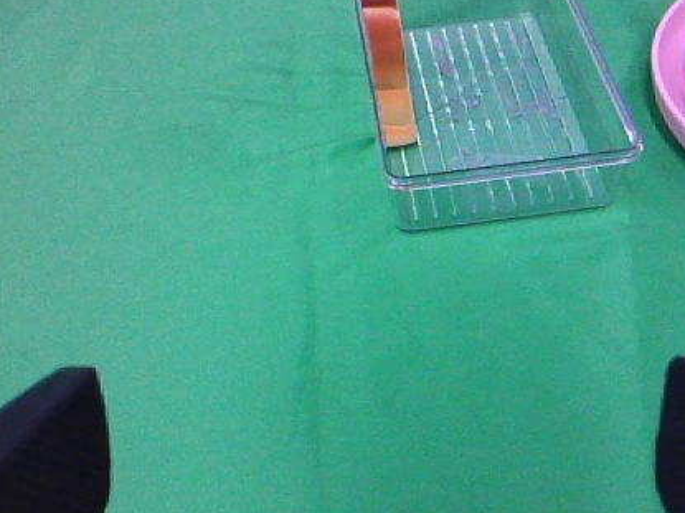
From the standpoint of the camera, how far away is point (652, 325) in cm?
39.9

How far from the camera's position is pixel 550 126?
1.582 ft

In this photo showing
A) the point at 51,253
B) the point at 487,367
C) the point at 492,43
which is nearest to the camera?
the point at 487,367

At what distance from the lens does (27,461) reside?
0.099 m

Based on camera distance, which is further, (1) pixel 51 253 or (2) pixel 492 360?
(1) pixel 51 253

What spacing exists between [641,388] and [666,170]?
140 millimetres

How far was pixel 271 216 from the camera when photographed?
0.460m

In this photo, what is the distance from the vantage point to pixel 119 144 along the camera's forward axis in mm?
504

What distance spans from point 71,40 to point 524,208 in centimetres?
33.5

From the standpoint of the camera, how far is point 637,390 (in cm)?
38.1

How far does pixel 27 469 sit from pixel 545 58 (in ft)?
1.559

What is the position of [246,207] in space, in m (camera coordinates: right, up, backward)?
(-0.054, 0.028, -0.465)

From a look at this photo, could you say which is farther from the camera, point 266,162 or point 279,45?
point 279,45

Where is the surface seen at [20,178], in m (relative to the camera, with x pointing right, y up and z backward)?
(-0.190, 0.046, -0.493)

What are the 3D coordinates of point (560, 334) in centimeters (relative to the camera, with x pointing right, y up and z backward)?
(10.8, -3.8, -40.1)

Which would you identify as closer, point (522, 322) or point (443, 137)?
point (522, 322)

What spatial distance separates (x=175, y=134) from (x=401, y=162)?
142mm

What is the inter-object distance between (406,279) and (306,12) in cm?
23.8

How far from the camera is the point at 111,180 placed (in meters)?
0.486

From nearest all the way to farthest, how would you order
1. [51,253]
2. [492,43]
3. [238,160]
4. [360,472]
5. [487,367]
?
[360,472]
[487,367]
[51,253]
[238,160]
[492,43]

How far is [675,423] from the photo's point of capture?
0.374 feet

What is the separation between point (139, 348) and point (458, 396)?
16.0 centimetres

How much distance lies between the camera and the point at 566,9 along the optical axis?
1.572 ft
